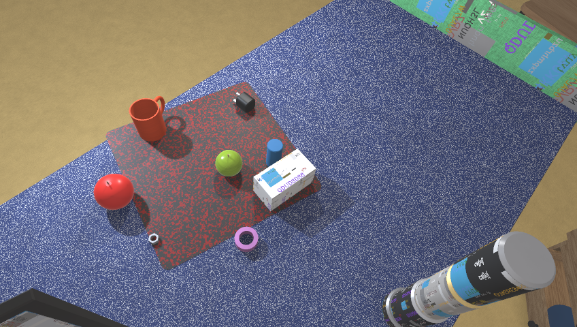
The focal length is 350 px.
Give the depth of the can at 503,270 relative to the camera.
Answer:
Approximately 15.5in
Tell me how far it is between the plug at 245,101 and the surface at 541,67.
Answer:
Approximately 36.4in
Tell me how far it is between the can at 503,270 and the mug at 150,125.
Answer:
Approximately 29.7in
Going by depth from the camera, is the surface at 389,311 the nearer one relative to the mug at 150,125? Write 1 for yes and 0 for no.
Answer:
1
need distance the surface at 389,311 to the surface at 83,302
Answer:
Approximately 23.7in
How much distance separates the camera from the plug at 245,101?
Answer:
Approximately 36.6in
